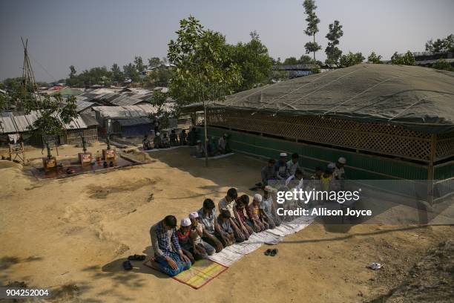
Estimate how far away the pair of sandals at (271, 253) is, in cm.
718.4
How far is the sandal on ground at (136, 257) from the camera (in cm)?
703.9
